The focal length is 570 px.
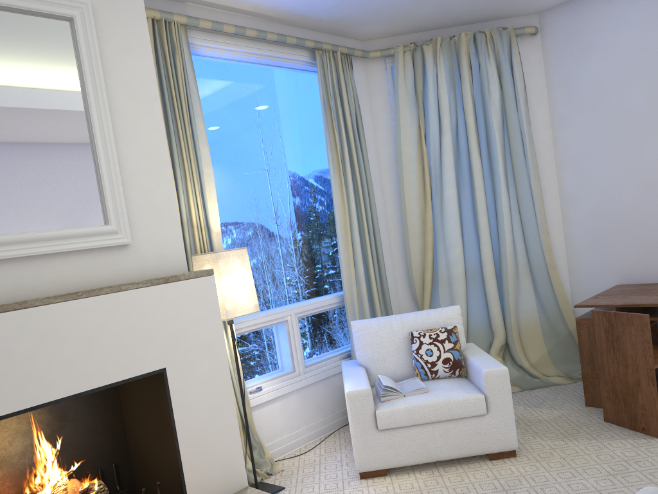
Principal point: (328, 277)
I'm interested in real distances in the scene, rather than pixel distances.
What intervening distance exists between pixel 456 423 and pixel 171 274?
1510 millimetres

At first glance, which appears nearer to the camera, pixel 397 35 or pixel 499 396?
pixel 499 396

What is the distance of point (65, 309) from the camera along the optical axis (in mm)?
1986

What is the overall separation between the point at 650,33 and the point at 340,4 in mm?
1908

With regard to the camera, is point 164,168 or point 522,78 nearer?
point 164,168

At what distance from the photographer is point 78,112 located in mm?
2142

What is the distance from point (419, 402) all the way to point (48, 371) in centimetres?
164

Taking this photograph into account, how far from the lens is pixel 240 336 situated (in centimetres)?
312

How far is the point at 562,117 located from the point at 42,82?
3.24 m

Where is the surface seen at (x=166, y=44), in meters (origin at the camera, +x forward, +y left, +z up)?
(2.78, 0.79, 1.14)

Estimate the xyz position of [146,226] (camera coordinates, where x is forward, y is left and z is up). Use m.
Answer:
(2.33, 0.74, 0.21)

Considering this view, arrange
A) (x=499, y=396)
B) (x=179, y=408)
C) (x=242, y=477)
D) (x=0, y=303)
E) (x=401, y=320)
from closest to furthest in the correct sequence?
(x=0, y=303)
(x=179, y=408)
(x=242, y=477)
(x=499, y=396)
(x=401, y=320)

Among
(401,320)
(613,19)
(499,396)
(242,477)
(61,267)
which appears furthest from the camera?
(613,19)

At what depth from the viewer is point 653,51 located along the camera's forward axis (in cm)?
347

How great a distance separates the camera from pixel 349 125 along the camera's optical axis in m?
3.68

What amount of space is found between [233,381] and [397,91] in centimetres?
225

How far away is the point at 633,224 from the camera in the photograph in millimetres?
3692

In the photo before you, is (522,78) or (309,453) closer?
(309,453)

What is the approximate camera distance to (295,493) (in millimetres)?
2745

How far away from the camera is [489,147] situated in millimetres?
3873

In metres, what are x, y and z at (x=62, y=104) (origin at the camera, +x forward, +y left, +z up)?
(2.10, 0.99, 0.64)

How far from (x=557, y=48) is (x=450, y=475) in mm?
2913

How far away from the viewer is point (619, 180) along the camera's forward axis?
146 inches
